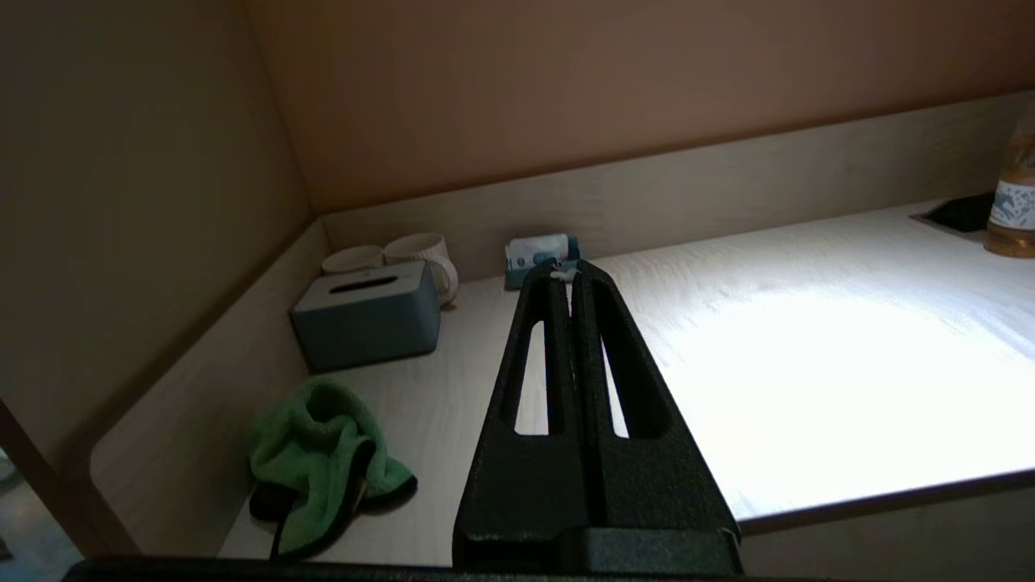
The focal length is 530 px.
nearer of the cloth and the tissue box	cloth
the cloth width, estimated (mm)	137
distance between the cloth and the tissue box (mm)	207
